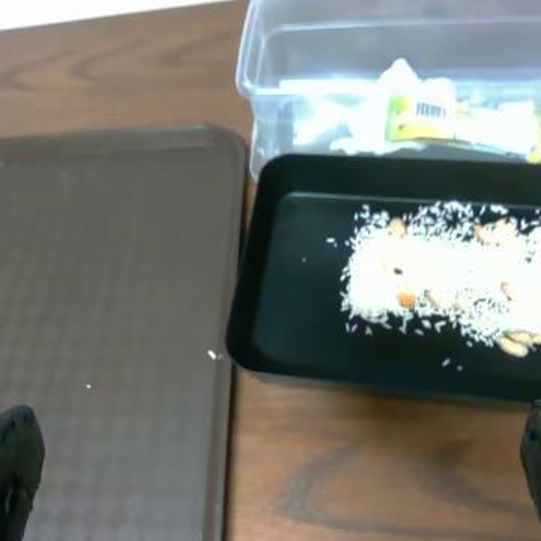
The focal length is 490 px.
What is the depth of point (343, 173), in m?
0.399
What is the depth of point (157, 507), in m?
0.311
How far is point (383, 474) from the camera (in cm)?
31.0
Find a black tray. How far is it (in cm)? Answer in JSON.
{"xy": [287, 338], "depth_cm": 36.0}
